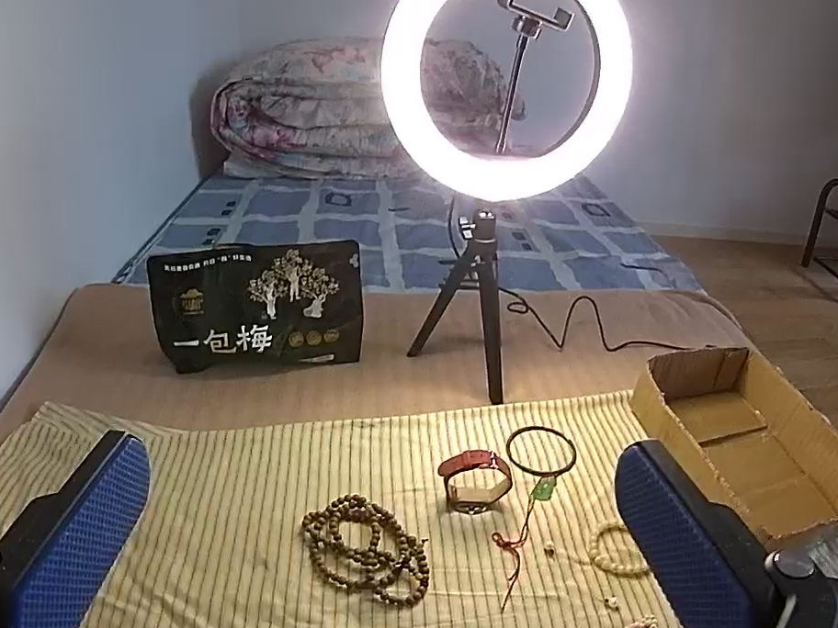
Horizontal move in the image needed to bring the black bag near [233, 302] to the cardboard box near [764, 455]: right.
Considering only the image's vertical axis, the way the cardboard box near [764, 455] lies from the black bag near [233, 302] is down.
